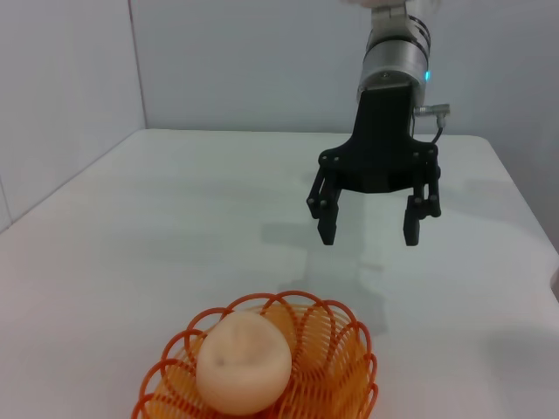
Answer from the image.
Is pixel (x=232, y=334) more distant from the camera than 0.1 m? yes
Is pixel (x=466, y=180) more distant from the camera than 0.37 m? yes
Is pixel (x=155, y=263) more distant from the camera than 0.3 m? yes
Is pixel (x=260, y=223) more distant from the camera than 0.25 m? yes
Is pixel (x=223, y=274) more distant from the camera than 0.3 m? yes
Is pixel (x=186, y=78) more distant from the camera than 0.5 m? yes
